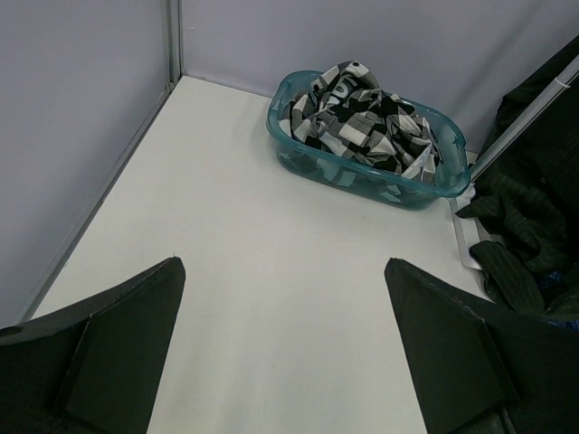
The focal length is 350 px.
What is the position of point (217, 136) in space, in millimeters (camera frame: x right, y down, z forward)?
(-136, -155, 654)

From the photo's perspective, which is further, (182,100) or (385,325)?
(182,100)

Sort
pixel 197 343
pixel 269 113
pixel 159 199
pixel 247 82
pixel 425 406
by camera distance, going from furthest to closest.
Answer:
pixel 247 82 → pixel 269 113 → pixel 159 199 → pixel 197 343 → pixel 425 406

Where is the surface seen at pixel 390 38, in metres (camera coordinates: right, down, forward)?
(0.188, -0.343, 0.660)

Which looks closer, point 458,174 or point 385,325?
point 385,325

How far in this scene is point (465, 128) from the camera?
0.79m

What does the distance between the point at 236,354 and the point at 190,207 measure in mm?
235

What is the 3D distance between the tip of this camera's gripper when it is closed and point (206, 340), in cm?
32.5

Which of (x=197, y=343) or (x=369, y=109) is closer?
(x=197, y=343)

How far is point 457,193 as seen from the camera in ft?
1.90

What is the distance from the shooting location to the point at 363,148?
1.837ft

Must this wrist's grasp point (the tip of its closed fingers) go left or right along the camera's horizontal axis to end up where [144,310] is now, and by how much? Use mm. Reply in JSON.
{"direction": "left", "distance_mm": 43}

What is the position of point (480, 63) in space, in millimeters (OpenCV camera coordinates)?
(366, -302, 673)

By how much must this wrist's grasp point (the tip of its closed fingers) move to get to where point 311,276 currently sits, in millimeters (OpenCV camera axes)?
(32, 62, 367)

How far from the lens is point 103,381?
8.4 cm

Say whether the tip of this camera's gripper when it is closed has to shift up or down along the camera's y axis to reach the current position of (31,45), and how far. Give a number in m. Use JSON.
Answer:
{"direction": "up", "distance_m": 0.198}

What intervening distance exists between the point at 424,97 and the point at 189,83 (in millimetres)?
496

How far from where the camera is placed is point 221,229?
53.3 centimetres

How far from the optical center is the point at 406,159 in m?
0.59

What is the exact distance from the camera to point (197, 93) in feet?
2.36

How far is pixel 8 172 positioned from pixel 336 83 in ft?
1.73

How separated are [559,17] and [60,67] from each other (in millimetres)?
772

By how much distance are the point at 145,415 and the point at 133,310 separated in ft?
0.12

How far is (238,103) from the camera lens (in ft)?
2.39

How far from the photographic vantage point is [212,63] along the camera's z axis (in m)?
0.75

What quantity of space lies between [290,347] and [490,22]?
25.37 inches

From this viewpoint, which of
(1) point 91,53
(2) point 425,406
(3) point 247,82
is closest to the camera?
(2) point 425,406
